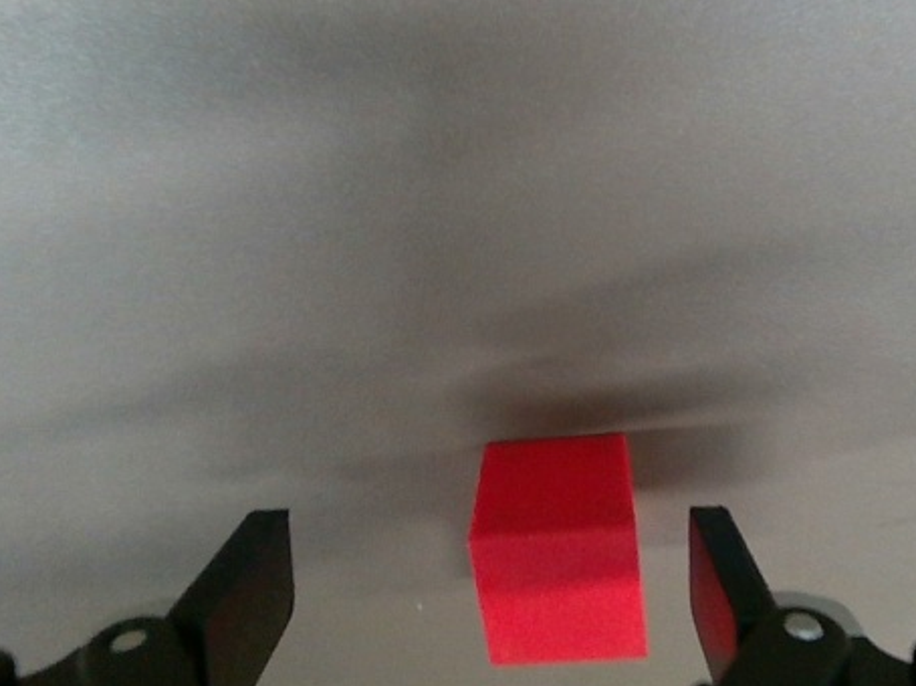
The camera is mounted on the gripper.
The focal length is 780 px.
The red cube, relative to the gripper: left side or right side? right
